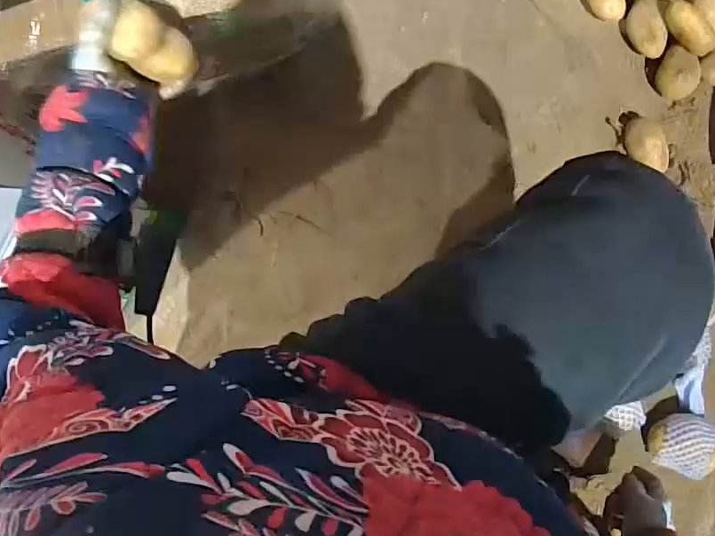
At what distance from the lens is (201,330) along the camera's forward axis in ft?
2.600

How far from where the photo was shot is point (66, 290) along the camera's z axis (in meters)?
0.316

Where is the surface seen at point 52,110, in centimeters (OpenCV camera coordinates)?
(-22.5, -12.4, 35.6)

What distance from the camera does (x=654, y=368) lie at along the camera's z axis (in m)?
0.311

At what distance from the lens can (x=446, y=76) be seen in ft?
2.466

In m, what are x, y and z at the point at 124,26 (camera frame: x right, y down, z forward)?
(-0.167, -0.186, 0.357)

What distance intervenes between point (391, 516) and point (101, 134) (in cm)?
32.7

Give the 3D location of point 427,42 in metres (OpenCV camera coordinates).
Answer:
(0.112, -0.326, 0.748)

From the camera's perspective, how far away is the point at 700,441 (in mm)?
641

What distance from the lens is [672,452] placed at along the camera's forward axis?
2.129 feet

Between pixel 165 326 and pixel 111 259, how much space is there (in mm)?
458

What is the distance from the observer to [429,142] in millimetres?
750

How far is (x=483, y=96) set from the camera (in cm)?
74.6

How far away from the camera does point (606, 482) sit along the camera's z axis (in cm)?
71.3

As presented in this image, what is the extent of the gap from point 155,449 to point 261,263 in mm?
609
